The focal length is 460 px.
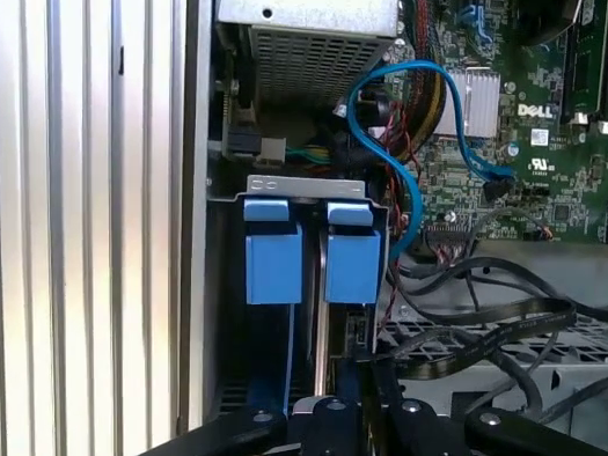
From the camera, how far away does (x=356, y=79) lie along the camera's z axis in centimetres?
21.6

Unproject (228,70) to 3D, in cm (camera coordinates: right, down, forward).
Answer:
(-2.9, -6.2, 18.2)

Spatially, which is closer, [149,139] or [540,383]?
[540,383]

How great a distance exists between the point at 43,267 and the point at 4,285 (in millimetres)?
27

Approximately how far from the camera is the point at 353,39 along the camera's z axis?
0.533 feet

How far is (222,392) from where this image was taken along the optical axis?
252 millimetres

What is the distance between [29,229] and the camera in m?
0.306

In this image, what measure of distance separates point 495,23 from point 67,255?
12.84 inches

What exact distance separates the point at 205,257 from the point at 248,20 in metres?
0.081

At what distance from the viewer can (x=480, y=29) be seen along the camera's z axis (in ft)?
0.948

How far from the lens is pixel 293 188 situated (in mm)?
169

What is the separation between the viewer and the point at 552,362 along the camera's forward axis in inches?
9.88

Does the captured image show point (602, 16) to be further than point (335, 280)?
Yes

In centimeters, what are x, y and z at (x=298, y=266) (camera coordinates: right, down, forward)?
(-0.2, 1.5, 17.2)

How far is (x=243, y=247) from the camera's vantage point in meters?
0.170

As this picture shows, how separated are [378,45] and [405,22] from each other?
0.303ft

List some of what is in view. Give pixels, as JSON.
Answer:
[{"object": "blue cable", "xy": [415, 208]}, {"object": "dark disk wire plug", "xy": [361, 359]}]

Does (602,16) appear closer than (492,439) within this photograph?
No
